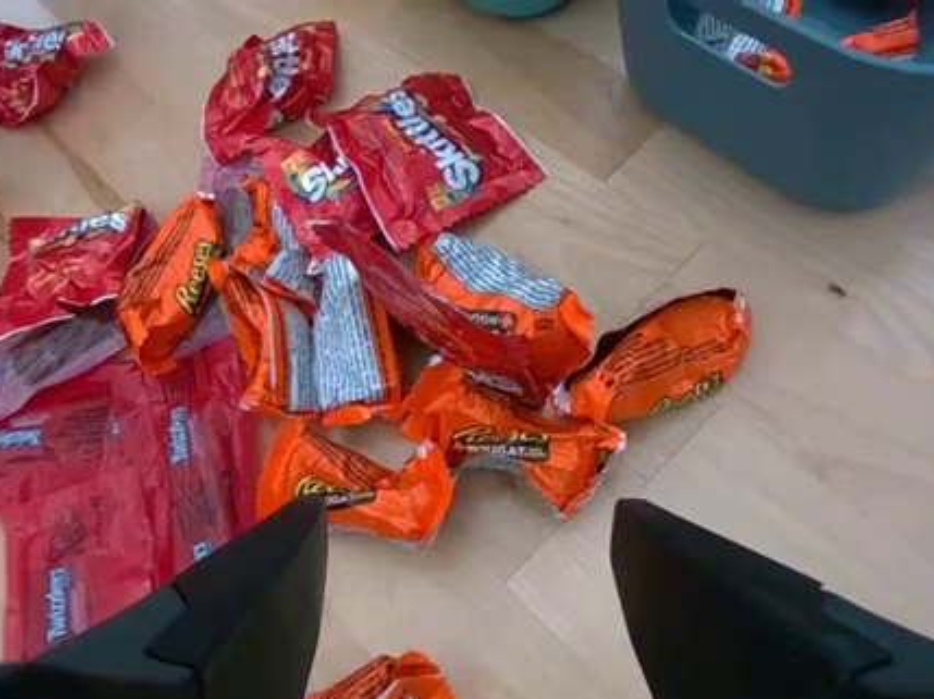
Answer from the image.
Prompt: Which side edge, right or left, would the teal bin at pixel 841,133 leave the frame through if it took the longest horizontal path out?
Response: left

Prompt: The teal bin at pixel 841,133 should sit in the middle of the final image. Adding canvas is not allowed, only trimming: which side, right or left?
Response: left

